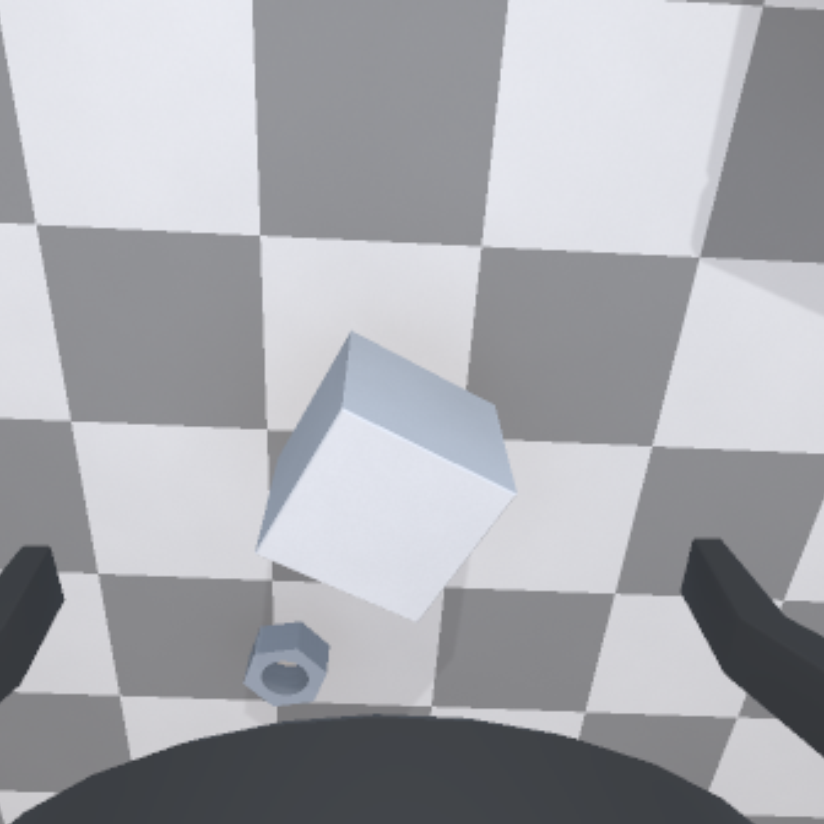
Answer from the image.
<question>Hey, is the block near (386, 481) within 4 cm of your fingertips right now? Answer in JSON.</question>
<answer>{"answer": true}</answer>
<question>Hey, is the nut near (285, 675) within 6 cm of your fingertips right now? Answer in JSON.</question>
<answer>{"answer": false}</answer>
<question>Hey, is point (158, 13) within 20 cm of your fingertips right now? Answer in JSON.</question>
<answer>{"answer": true}</answer>
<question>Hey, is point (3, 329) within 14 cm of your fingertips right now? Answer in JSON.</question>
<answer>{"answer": true}</answer>
